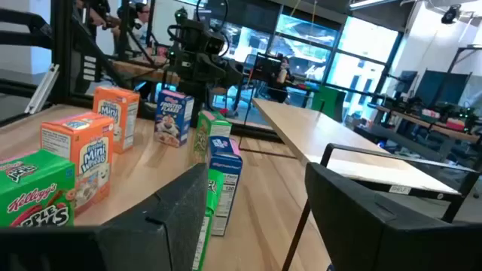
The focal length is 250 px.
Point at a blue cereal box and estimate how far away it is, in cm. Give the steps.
Position in the image: (175, 102)
Endpoints: (168, 144), (177, 93)
Apparent span = √((177 - 168)² + (144 - 93)²) = 52 px
True span ≈ 12.6 cm
Depth = focal length × true span / apparent span = 250 × 12.6 / 52 = 60.6 cm
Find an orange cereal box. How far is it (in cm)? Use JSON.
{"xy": [116, 101], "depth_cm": 46.7}
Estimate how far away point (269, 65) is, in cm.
425.8
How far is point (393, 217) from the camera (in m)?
0.06
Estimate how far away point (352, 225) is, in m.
0.07
